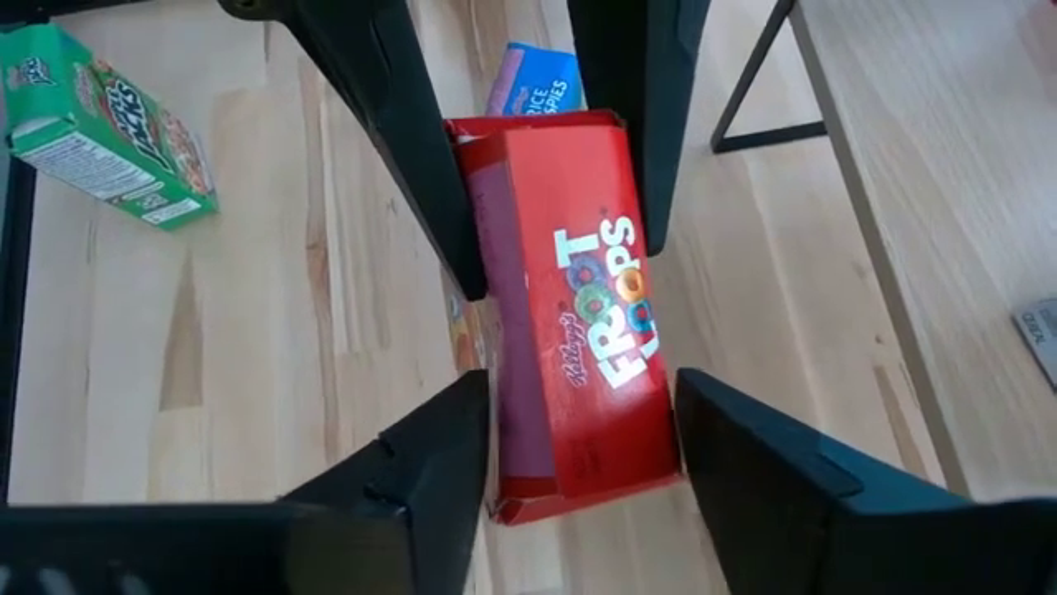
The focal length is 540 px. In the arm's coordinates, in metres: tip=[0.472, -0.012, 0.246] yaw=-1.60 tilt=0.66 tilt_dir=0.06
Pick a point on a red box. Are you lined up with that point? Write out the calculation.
Red box: pixel (588, 452)
Going straight down, the gripper lands at: (591, 389)
Error right in the picture ≈ -0.001 m
Error up in the picture ≈ -0.013 m
Picture right, in the arm's axes = (cos(yaw), sin(yaw)) = (cos(-1.60), sin(-1.60)) = (-0.029, -1.000)
Picture up, in the arm's axes = (-sin(yaw), cos(yaw)) = (1.000, -0.029)
Move = error right * picture right + error up * picture up = -0.001 * (-0.029, -1.000) + (-0.013) * (1.000, -0.029) = (-0.013, 0.001) m
Goal = tip + move = (0.472, -0.012) + (-0.013, 0.001) = (0.459, -0.011) m
Length of the move = sqrt((-0.013)^2 + 0.001^2) = 0.013 m
Lined up (within 0.02 m)? 0.013 < 0.02, so yes
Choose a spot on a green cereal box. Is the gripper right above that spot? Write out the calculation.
Green cereal box: pixel (93, 133)
Going straight down, the gripper lands at: (591, 389)
Error right in the picture ≈ -0.273 m
Error up in the picture ≈ 0.163 m
Picture right, in the arm's axes = (cos(yaw), sin(yaw)) = (cos(-1.60), sin(-1.60)) = (-0.029, -1.000)
Picture up, in the arm's axes = (-sin(yaw), cos(yaw)) = (1.000, -0.029)
Move = error right * picture right + error up * picture up = -0.273 * (-0.029, -1.000) + 0.163 * (1.000, -0.029) = (0.171, 0.268) m
Goal = tip + move = (0.472, -0.012) + (0.171, 0.268) = (0.643, 0.256) m
Length of the move = sqrt(0.171^2 + 0.268^2) = 0.318 m
Lined up (within 0.02 m)? 0.318 >= 0.02, so no
